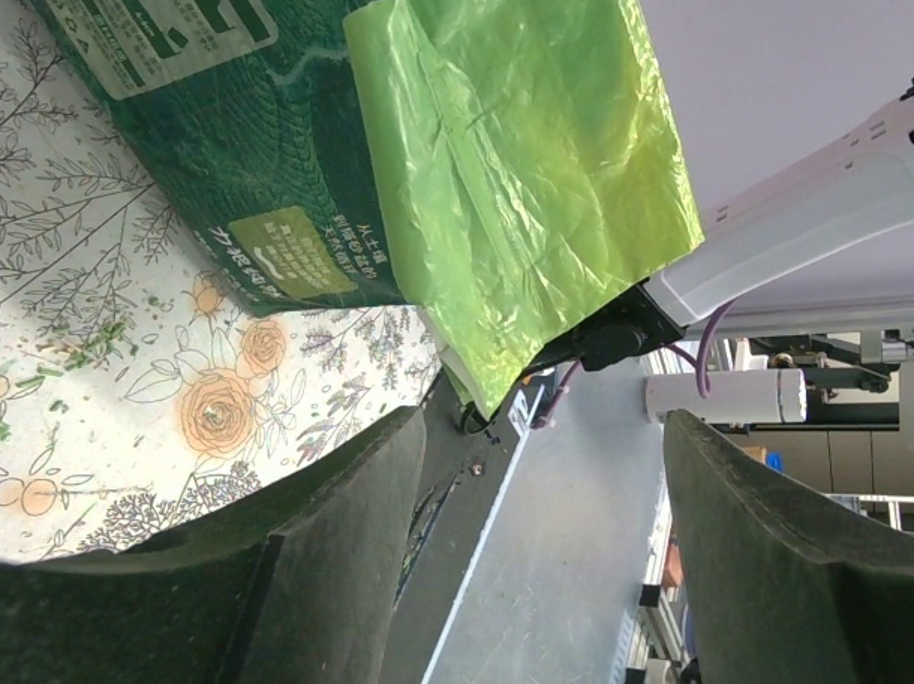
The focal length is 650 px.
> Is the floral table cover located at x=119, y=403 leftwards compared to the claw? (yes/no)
Yes
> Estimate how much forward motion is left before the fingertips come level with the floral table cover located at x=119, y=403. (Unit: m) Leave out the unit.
0.060
